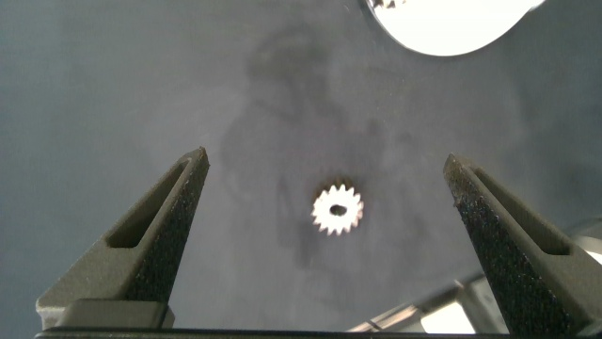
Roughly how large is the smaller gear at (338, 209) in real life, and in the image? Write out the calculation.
Physical size ≈ 4.0 cm
Edges: (313, 209), (362, 209)
Size in the image = 362 - 313 = 49 px
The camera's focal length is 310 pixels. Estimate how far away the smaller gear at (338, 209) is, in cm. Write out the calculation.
Distance = focal length * physical size / size in the image = 310 * 4.0 / 49 = 25.3 cm
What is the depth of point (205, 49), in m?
0.224
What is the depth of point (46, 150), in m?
0.242
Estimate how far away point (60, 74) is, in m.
0.223
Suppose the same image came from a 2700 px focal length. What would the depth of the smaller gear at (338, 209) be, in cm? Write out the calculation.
Distance = focal length * physical size / size in the image = 2700 * 4.0 / 49 = 220.4 cm
